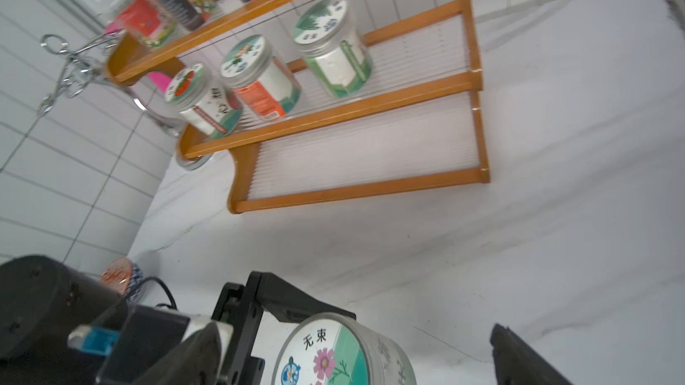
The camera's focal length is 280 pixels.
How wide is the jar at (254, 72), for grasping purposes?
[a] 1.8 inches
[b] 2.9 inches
b

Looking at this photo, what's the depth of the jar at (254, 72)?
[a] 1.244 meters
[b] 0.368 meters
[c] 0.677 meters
b

